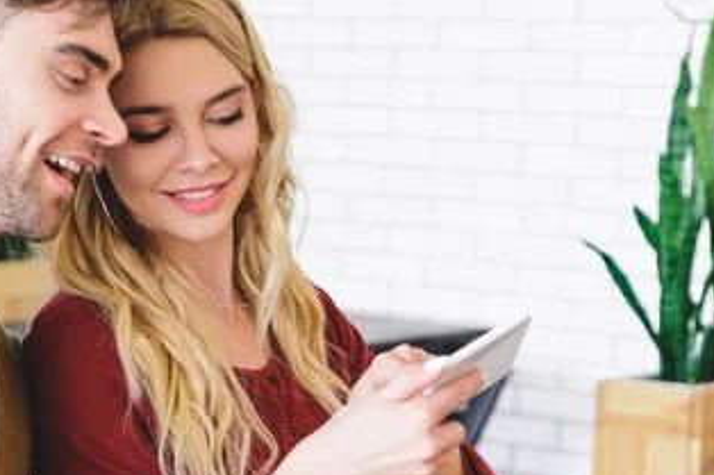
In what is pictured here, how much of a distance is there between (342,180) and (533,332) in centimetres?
80

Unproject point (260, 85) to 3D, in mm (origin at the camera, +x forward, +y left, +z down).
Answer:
(2547, 143, -225)

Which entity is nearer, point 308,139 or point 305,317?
point 305,317

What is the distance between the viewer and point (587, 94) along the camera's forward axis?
486 centimetres

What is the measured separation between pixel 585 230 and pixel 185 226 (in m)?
2.64

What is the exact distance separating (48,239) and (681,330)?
210 centimetres

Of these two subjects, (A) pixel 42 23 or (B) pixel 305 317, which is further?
(B) pixel 305 317

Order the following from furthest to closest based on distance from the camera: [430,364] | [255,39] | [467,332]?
[467,332]
[255,39]
[430,364]

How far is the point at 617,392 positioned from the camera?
383 centimetres

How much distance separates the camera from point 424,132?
17.0ft

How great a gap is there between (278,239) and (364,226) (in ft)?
8.87

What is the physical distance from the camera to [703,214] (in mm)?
4063

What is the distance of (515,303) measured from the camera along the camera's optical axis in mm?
5005

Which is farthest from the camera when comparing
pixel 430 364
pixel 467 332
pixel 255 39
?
pixel 467 332

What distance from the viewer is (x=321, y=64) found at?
5369 millimetres

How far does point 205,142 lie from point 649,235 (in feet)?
6.26

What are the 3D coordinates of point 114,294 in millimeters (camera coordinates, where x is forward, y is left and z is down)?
(2355, 333, 78)

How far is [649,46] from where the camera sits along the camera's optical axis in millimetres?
4747

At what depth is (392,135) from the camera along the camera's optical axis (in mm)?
5237

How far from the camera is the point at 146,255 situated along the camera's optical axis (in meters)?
2.46

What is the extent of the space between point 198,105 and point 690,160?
2407 mm

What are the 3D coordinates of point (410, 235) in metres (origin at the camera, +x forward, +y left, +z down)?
(5.21, -0.16, -0.01)
